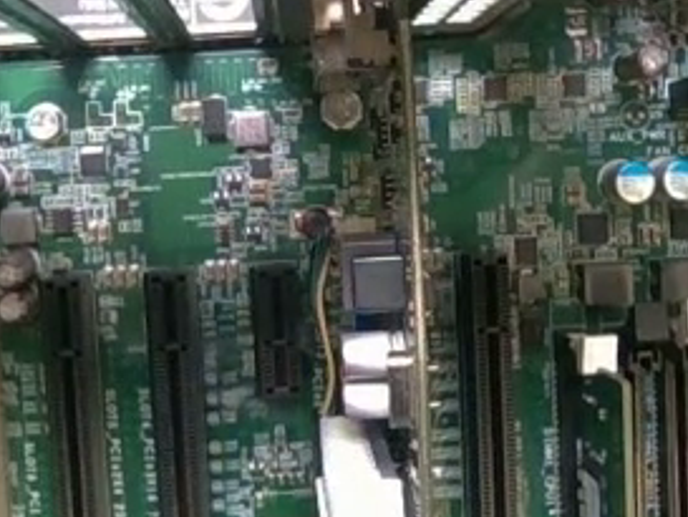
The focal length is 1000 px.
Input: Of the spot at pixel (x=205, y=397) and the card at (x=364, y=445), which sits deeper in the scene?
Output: spot at pixel (x=205, y=397)
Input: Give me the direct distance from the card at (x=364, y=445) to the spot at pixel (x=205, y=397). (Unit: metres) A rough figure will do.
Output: 0.06
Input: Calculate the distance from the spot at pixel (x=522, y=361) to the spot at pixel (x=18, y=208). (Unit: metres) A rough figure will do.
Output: 0.11
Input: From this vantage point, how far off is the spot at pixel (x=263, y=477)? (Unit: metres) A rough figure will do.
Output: 0.20
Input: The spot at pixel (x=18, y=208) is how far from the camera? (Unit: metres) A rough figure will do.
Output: 0.19
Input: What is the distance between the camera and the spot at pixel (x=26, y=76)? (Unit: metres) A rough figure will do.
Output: 0.19
